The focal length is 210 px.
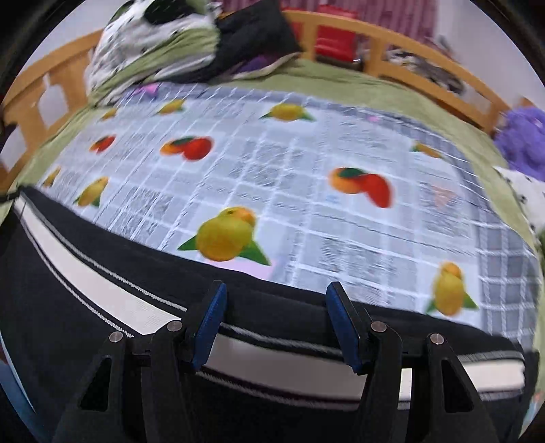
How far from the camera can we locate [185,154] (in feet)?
0.839

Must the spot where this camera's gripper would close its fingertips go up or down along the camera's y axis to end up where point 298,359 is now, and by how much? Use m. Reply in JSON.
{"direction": "down", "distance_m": 0.045}

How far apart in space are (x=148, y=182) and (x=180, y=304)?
0.178 meters

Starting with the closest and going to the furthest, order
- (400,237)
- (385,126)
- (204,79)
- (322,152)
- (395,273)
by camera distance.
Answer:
1. (395,273)
2. (400,237)
3. (322,152)
4. (385,126)
5. (204,79)

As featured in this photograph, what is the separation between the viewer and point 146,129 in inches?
11.90

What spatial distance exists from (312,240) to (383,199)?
0.108m

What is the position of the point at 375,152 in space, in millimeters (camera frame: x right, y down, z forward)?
(142, -115, 263)

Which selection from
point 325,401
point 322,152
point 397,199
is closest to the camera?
point 325,401

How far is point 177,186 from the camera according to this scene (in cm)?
22.6

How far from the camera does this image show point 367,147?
268mm

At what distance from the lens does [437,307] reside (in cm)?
15.0

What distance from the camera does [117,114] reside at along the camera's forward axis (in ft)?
1.182

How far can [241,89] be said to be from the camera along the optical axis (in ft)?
1.277

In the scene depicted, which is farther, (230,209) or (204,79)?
(204,79)

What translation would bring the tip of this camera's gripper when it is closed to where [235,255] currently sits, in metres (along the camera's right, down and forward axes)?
(-0.037, -0.017, 0.052)

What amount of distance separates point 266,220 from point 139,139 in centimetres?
28.7

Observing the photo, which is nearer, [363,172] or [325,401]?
[325,401]

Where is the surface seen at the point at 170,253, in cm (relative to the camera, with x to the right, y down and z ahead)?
(-10.0, 2.0, 18.0)

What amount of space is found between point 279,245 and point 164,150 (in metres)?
0.229

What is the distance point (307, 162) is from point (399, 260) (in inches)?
6.15

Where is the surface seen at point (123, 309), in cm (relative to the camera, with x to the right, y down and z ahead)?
(-12.3, 6.3, 12.8)

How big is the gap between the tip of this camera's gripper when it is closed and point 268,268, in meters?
0.045

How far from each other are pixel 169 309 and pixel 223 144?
22.2cm

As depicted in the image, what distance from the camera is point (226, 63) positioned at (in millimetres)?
426

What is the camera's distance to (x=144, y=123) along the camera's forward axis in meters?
0.316

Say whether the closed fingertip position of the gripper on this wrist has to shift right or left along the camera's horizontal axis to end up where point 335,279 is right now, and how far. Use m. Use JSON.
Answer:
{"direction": "right", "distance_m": 0.048}

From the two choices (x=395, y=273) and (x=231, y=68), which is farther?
(x=231, y=68)
